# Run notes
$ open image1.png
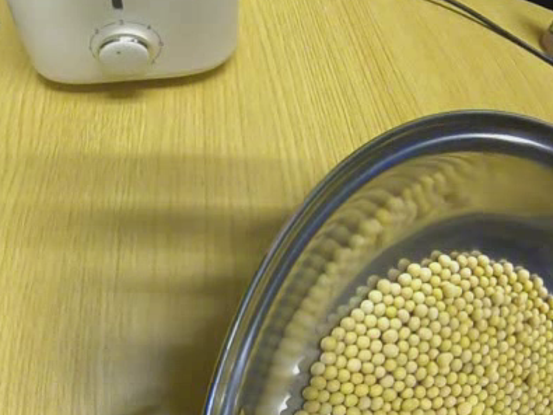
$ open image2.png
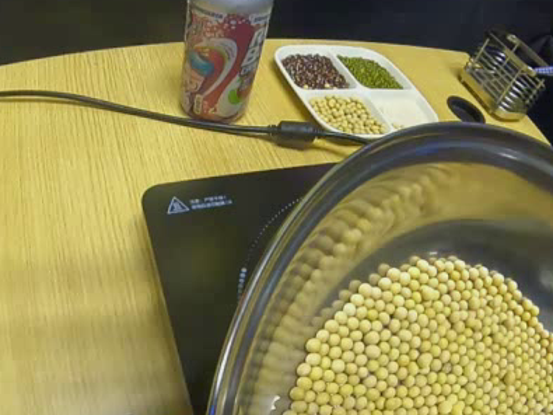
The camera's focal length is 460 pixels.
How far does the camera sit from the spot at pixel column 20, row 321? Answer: Roughly 18.2 cm.
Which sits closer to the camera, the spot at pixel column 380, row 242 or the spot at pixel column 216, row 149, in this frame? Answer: The spot at pixel column 380, row 242.
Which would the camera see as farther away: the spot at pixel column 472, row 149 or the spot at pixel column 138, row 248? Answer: The spot at pixel column 138, row 248.
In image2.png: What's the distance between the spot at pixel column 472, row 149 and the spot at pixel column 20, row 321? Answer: Roughly 23.1 cm.
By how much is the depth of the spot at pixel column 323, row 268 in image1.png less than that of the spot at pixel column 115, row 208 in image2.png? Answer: 7.7 cm.
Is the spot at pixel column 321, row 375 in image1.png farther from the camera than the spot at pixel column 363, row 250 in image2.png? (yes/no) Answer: No.
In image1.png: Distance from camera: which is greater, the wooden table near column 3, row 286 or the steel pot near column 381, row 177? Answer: The wooden table.
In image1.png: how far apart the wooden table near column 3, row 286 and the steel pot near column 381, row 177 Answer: Roughly 16.9 cm.
